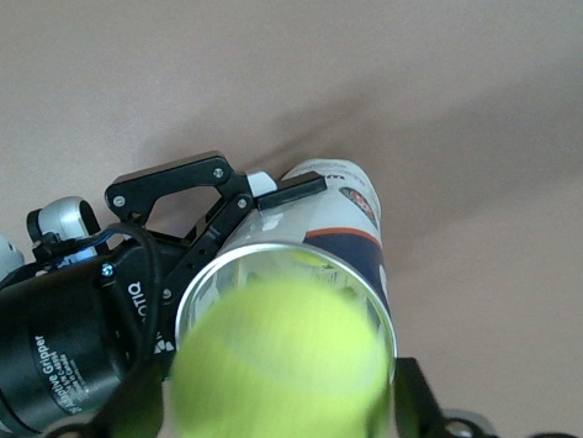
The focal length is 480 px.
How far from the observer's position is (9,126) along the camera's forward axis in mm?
385

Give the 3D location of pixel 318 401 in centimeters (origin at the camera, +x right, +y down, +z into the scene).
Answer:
(0.8, 5.2, 13.7)

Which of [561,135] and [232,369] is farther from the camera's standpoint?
[561,135]

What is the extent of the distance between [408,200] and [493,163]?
0.065m

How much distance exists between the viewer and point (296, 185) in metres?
0.233

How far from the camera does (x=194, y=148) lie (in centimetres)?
36.5

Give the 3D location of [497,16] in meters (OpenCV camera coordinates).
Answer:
(0.135, -0.133, 0.302)

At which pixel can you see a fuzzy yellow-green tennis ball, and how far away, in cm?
[282,381], 13.8 cm

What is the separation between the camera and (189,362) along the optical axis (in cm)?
14.4

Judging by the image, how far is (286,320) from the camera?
14.2 centimetres

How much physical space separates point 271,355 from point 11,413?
4.56 inches

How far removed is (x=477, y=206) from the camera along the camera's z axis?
13.61 inches

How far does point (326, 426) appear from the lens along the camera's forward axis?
0.449 ft

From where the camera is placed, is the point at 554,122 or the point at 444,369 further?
the point at 444,369

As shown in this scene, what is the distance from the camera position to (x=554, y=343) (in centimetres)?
37.1

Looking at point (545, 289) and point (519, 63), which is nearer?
point (519, 63)

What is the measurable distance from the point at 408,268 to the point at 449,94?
0.134m

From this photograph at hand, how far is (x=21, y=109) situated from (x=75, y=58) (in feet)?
0.213
